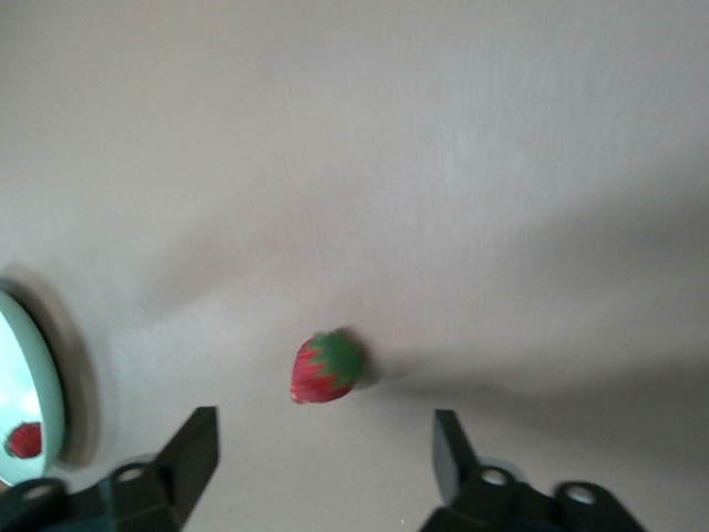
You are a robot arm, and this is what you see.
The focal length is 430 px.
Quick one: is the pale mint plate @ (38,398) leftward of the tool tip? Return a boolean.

True

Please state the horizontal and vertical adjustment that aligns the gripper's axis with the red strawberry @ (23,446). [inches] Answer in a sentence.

In the gripper's own frame, pointing the fingers straight at the red strawberry @ (23,446) calls for a shift of 11.1 in to the left and 4.8 in down.

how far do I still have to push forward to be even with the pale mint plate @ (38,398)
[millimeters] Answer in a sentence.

In the gripper's forward direction, the gap from the tips to the pale mint plate @ (38,398) measures 161 mm.

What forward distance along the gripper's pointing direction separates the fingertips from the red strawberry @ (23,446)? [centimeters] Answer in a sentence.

Along the tool axis, the red strawberry @ (23,446) sits beyond the tool tip by 20.1 cm.

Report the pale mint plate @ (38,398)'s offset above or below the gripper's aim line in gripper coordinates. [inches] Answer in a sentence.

The up/down offset of the pale mint plate @ (38,398) from the tool axis, in gripper coordinates, is 2.4 in down.

